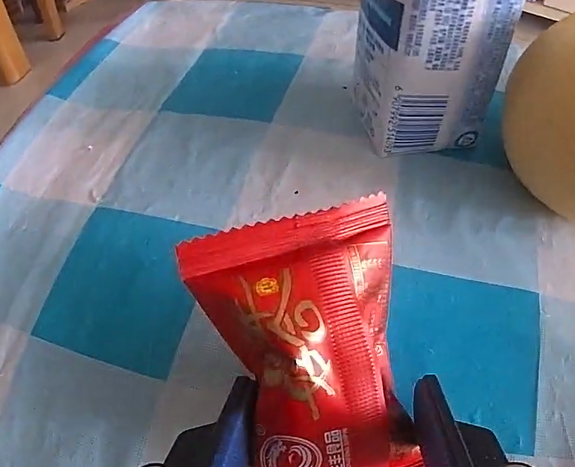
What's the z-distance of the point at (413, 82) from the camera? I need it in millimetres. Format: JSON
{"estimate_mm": 147}

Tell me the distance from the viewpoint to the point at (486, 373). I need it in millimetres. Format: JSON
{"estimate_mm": 125}

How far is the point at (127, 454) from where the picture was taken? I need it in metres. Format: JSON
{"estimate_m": 0.117}

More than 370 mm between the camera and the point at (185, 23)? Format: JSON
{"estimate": false}

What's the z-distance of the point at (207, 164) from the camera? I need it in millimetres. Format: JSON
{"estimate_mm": 181}

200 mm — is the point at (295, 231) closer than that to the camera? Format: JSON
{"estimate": true}

